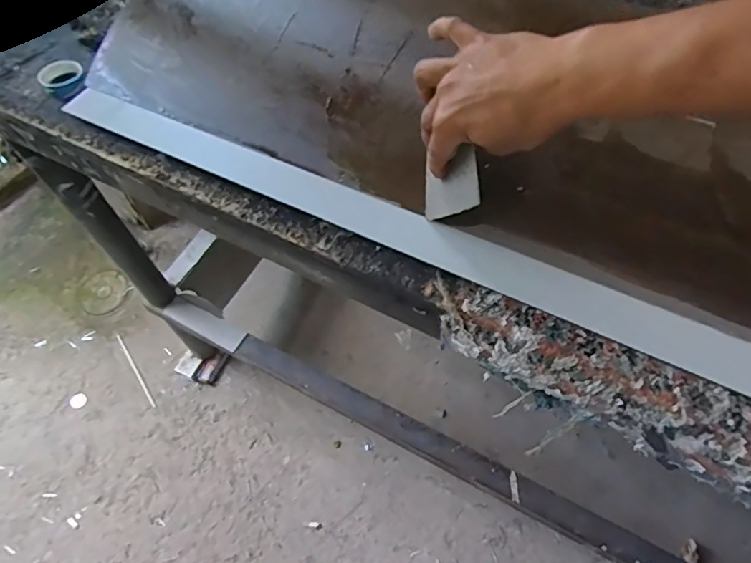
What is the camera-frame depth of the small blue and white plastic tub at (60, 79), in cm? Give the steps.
Edge pixels: (36, 78), (84, 78)
Actual size across the view ≈ 5.6 cm
Size in the image = 84 − 36 = 48 px
Focal length ≈ 510 px
Depth = focal length × actual size ÷ size in the image = 510 × 5.6 ÷ 48 = 59.5 cm
